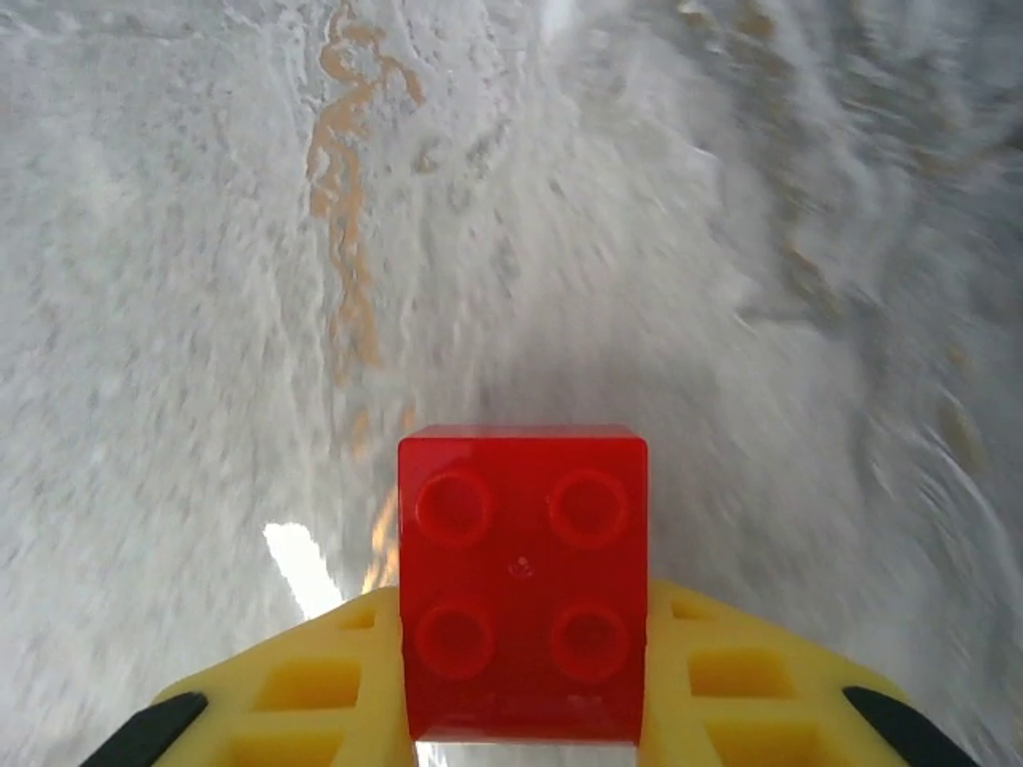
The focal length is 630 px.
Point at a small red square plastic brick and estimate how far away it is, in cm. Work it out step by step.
Position in the image: (523, 587)
Edge pixels: (400, 584), (648, 584)
Size in pixels = 648 - 400 = 248 px
Actual size ≈ 3.0 cm
Depth = focal length * actual size / size in pixels = 630 * 3.0 / 248 = 7.6 cm
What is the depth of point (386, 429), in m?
0.113
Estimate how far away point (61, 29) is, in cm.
11.8
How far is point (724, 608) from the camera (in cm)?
8.1
